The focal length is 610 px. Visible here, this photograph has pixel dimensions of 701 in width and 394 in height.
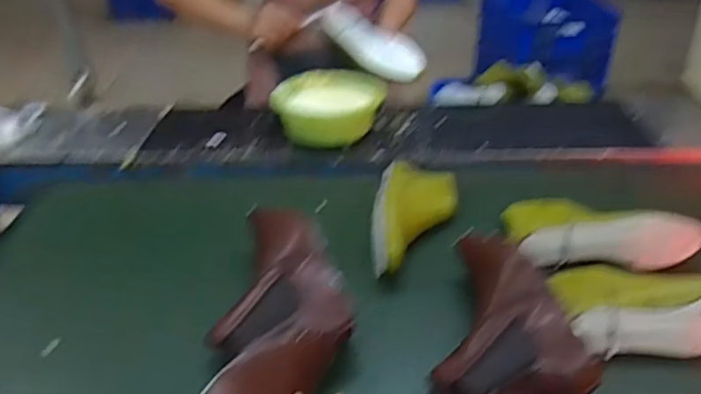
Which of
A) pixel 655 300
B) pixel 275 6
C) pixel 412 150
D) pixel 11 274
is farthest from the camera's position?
pixel 275 6

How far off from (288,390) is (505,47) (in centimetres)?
211.6

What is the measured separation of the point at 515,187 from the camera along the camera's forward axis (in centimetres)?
96.3

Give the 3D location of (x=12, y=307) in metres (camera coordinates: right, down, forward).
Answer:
(-0.421, 0.138, 0.777)

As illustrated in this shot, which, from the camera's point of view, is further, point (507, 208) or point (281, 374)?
point (507, 208)

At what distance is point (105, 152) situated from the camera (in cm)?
107.7

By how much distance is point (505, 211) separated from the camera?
91.8 centimetres

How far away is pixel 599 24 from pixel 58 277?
228.6 centimetres

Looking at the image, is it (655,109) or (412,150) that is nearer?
(412,150)

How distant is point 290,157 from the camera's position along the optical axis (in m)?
1.059

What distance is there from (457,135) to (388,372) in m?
0.531

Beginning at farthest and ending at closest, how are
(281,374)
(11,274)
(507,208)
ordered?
1. (507,208)
2. (11,274)
3. (281,374)

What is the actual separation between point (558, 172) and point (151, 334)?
2.155 ft

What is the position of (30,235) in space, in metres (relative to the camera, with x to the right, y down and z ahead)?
(-0.451, 0.055, 0.874)

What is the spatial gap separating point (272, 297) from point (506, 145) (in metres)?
0.544

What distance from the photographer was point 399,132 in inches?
44.03

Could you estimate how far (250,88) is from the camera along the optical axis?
4.451 ft

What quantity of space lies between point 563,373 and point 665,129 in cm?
69.8

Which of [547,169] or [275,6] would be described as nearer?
[547,169]

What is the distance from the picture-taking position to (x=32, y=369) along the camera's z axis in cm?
72.3

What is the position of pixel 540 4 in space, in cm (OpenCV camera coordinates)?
(86.2, -87.4, 272.8)

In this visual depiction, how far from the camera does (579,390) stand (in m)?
0.601

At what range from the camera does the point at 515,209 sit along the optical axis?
0.911 metres
